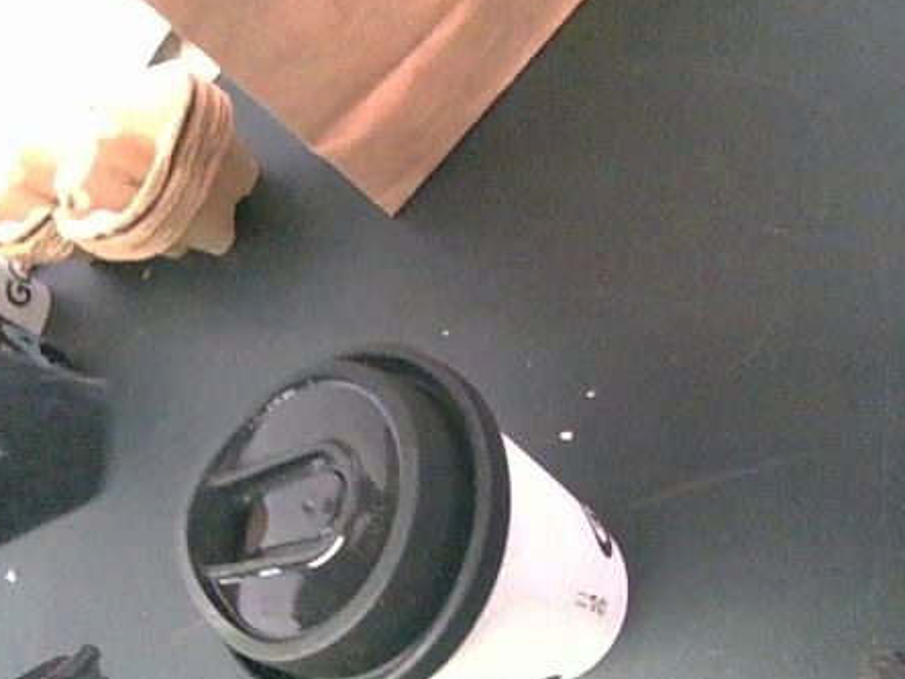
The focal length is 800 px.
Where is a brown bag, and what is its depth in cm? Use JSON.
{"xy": [376, 37], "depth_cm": 32.2}
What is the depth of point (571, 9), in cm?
36.8
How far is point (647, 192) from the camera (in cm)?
30.9
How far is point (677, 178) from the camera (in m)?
0.304
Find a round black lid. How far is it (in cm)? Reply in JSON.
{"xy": [331, 508], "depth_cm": 18.0}
